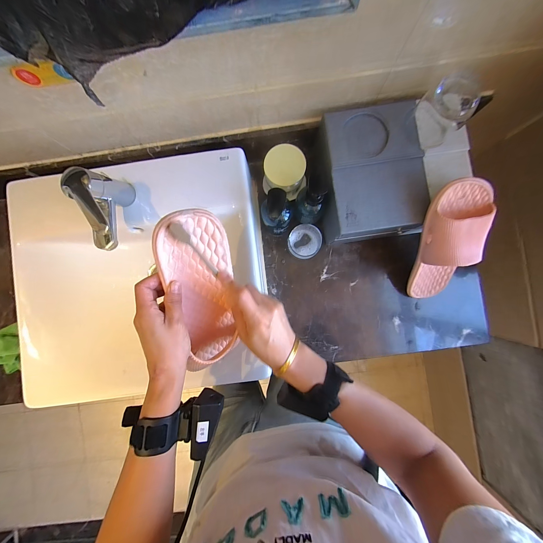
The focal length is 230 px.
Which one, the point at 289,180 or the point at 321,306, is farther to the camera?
the point at 321,306

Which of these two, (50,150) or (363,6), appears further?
(50,150)

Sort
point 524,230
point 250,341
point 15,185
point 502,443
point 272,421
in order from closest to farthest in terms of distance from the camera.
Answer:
point 250,341 → point 272,421 → point 15,185 → point 524,230 → point 502,443

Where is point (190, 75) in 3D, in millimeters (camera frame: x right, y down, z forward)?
(-119, -287, 340)

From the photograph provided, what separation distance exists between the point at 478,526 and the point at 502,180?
0.933m

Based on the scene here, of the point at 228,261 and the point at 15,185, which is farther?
the point at 15,185

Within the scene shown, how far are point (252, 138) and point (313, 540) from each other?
1.869 ft

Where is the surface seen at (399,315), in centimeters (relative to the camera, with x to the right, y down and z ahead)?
(30.0, 10.2, 54.4)

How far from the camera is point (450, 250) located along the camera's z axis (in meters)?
0.395

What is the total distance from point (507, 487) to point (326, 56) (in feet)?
4.560

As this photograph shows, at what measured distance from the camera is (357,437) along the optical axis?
0.283 m

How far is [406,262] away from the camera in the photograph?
552mm

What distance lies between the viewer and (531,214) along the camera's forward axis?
2.072 ft

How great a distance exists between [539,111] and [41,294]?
3.892ft

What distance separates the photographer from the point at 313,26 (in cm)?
29.8

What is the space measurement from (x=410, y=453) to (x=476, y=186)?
0.396 meters

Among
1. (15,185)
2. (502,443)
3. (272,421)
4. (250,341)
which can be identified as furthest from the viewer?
(502,443)

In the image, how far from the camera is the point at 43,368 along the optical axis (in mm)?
440

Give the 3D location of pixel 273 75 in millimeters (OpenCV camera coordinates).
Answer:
(3, -303, 358)

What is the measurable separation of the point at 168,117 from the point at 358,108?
0.347m

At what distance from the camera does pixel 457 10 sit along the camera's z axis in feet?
1.024

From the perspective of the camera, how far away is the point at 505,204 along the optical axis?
726 mm

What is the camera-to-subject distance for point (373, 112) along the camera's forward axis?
1.411ft
